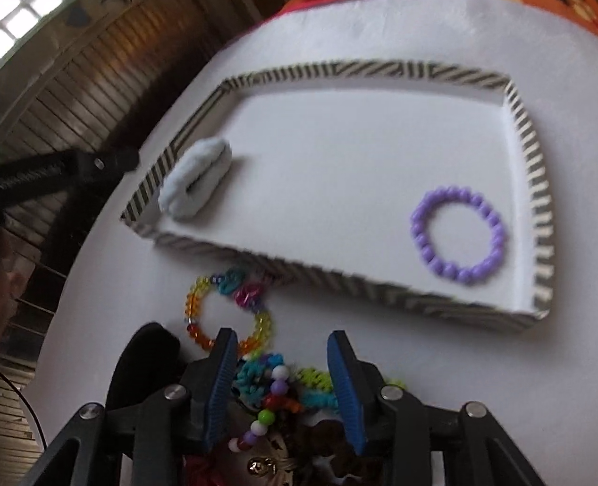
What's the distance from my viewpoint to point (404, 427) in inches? 2.4 inches.
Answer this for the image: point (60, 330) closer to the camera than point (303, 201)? No.
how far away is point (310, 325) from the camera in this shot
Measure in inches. 7.5 inches.
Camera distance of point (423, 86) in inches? 9.7 inches.
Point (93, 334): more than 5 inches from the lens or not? Yes.
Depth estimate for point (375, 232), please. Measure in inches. 8.0 inches.
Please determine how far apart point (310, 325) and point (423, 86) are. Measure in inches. 10.0 inches.
